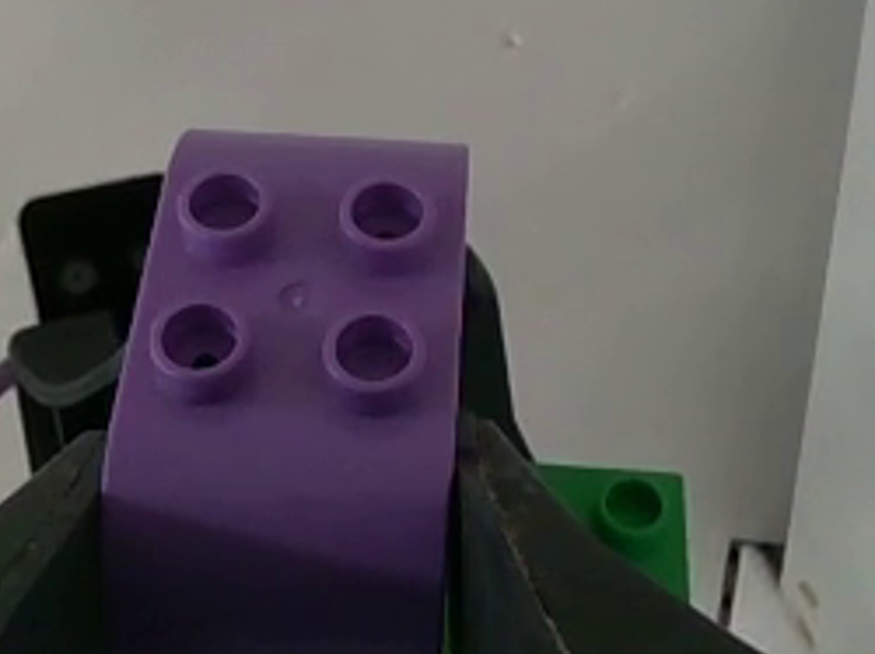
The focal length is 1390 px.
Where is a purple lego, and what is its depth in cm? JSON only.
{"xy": [281, 442], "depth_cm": 12.4}
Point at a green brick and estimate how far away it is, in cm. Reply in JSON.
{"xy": [631, 505], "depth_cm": 14.6}
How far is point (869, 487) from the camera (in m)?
0.614
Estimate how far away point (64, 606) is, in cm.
10.5
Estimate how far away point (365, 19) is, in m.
0.736
